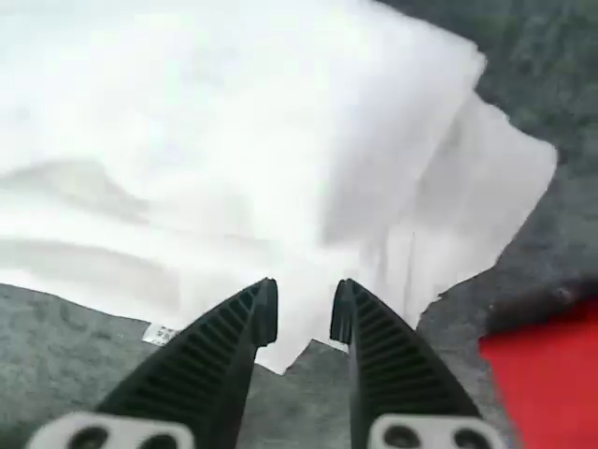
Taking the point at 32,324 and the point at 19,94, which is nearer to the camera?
the point at 19,94

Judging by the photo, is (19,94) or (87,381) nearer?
(19,94)

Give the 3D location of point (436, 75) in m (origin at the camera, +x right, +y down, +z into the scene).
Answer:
(0.048, -0.048, 0.142)

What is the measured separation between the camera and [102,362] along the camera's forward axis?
0.747 feet

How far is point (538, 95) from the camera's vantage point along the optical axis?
0.14 m

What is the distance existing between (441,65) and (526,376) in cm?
12.6

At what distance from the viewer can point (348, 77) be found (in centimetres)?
14.5

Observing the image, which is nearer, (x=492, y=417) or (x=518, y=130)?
(x=518, y=130)

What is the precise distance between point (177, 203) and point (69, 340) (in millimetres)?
108

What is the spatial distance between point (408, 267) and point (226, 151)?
3.49 inches

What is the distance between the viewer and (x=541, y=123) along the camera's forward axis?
0.486 ft

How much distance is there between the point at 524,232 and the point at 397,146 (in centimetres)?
6.4

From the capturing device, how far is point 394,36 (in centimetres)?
13.8

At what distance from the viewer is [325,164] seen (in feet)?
0.53

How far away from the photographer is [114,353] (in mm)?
222

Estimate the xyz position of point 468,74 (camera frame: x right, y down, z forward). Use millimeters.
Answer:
(58, -48, 142)

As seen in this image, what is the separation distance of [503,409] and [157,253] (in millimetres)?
188

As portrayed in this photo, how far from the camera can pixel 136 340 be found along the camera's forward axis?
215 mm

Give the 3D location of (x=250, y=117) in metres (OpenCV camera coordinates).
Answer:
(-0.016, -0.037, 0.154)

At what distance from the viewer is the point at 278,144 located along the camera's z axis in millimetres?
158
